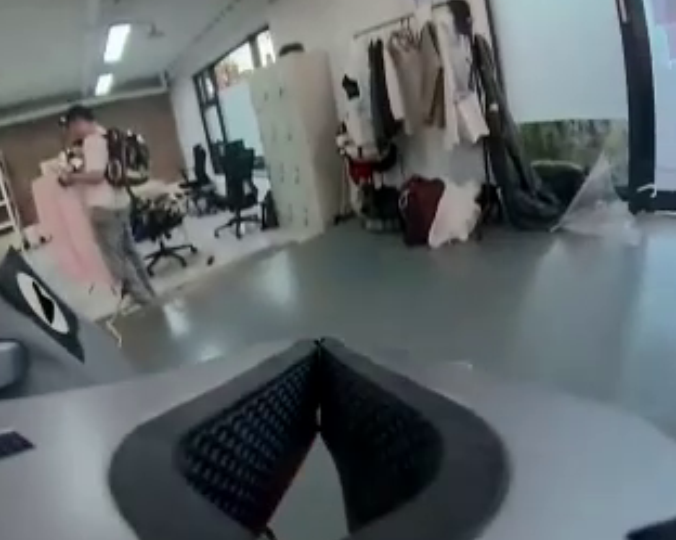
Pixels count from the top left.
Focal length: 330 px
How far is it from the spot at pixel [456, 83] over to the spot at pixel [395, 96] in meters? Leave out the unit.
0.46

Let me know whether the spot at pixel [395, 96] is farther from the camera than 1 meter. Answer yes or no.
Yes

I want to know how far the spot at pixel [456, 83] is from the camera. Report lengths in meters. Leave out the unit.
1.74

